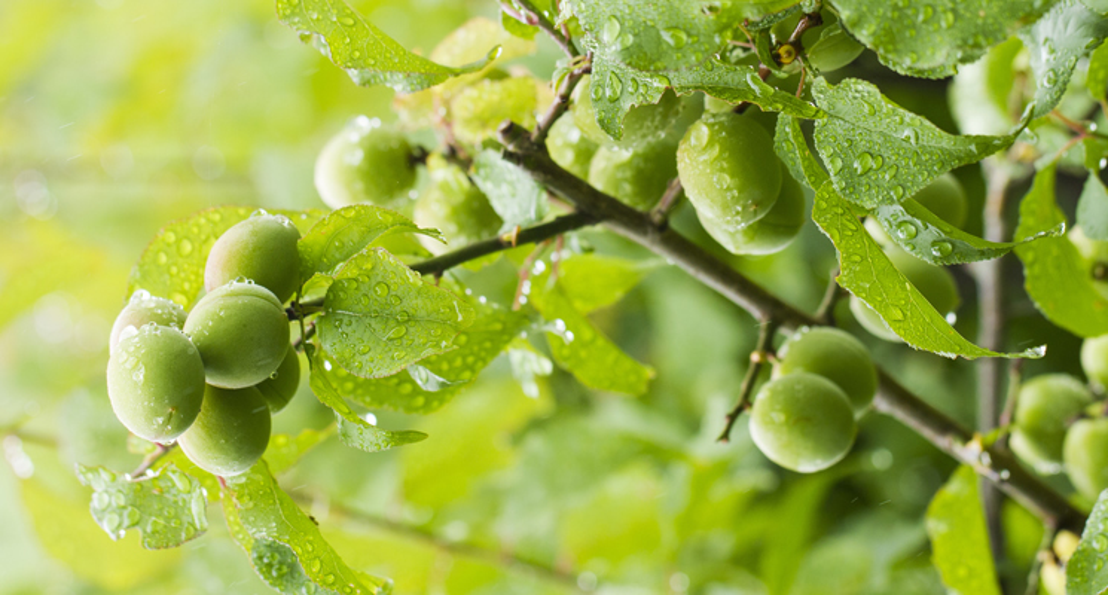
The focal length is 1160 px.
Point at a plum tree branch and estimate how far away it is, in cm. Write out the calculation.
Pixel: (790, 319)
Edge pixels: (500, 131), (1080, 524)
Apparent size = sqrt((1080 - 500)^2 + (524 - 131)^2) = 701 px
True size: about 25.1 cm
Distance from the camera = focal length * true size / apparent size = 1160 * 25.1 / 701 = 41.5 cm
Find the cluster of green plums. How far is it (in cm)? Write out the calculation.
Pixel: (214, 353)
Edge pixels: (167, 442), (280, 216)
Apparent size = sqrt((280 - 167)^2 + (442 - 216)^2) = 253 px
True size: about 7.0 cm
Distance from the camera = focal length * true size / apparent size = 1160 * 7.0 / 253 = 32.1 cm
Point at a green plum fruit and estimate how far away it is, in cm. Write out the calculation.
Pixel: (802, 423)
Edge pixels: (754, 405), (852, 441)
Apparent size = sqrt((852 - 754)^2 + (441 - 405)^2) = 104 px
True size: about 3.5 cm
Distance from the camera = focal length * true size / apparent size = 1160 * 3.5 / 104 = 39.0 cm
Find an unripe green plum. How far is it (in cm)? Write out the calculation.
Pixel: (729, 170)
Edge pixels: (705, 115), (751, 222)
Apparent size = sqrt((751 - 705)^2 + (222 - 115)^2) = 116 px
True size: about 3.5 cm
Distance from the camera = focal length * true size / apparent size = 1160 * 3.5 / 116 = 35.0 cm
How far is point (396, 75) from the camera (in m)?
0.35
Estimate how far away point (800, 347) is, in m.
0.42
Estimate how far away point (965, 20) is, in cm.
25.6
